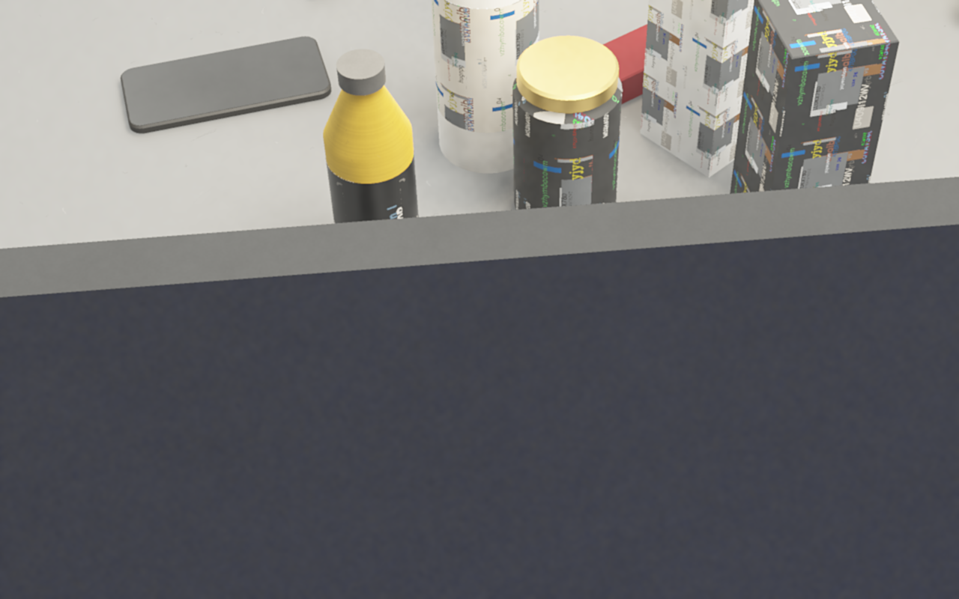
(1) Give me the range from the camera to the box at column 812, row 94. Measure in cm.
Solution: 96.3
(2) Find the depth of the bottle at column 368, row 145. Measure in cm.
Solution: 98.1
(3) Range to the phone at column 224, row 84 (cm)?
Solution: 123.2
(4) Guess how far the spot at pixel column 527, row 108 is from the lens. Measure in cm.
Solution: 104.3
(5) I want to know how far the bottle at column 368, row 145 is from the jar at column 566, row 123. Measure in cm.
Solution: 13.9
